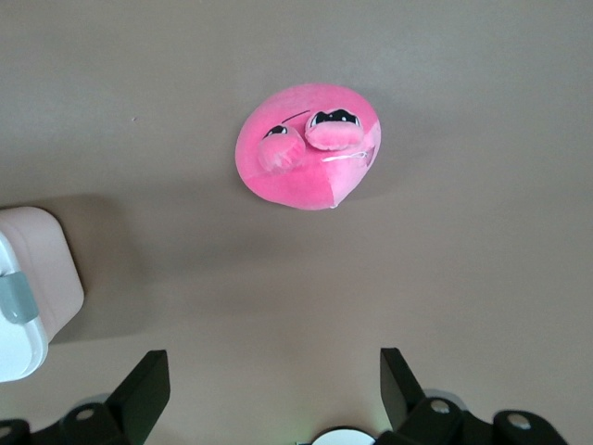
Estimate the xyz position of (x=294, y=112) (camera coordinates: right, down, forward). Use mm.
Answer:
(-5, -123, 397)

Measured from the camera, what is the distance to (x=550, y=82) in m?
0.49

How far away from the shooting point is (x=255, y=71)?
497 millimetres

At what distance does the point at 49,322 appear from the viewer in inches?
19.61

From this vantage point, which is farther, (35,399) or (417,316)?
(35,399)

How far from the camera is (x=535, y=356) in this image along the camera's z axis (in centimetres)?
61.0

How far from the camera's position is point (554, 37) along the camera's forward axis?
0.47 meters

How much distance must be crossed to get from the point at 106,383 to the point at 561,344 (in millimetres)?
810

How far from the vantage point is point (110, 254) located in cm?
58.5

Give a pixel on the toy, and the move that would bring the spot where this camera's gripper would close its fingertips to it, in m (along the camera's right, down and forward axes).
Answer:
(306, 158), offset (0.019, -0.129, 0.212)

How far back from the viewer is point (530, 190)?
529mm

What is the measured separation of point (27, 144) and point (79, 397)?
469 mm

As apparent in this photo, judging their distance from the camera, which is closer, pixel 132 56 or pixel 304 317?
pixel 132 56

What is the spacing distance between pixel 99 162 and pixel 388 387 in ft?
1.79

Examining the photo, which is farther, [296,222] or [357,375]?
[357,375]

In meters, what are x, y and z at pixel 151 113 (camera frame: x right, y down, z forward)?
(-0.214, -0.161, 0.519)

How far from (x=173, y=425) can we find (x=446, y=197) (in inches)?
25.53

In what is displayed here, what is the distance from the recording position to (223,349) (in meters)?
0.63
